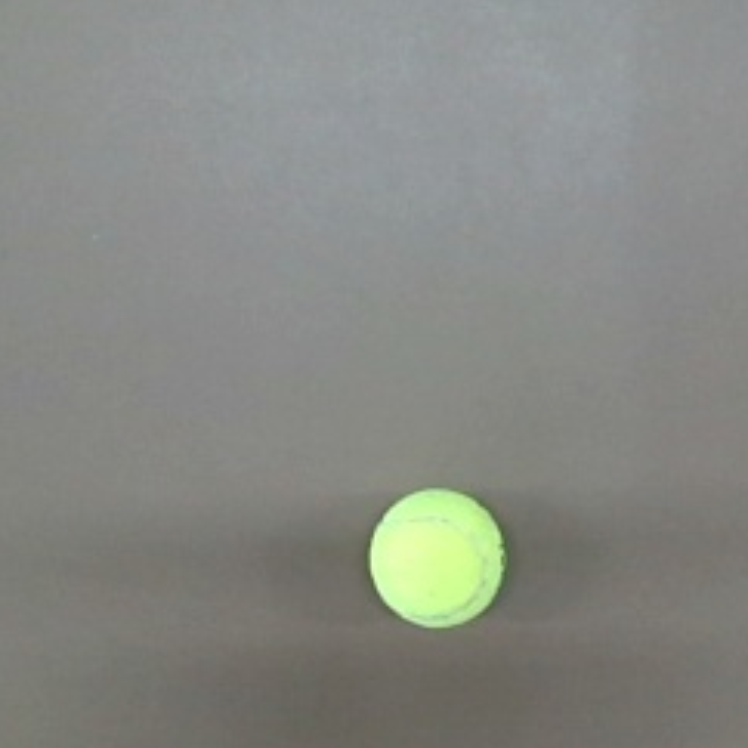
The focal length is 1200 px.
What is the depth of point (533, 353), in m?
0.597
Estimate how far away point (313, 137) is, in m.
0.589
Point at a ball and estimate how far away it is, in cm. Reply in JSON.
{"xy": [437, 542], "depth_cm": 56.0}
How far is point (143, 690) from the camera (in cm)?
61.3
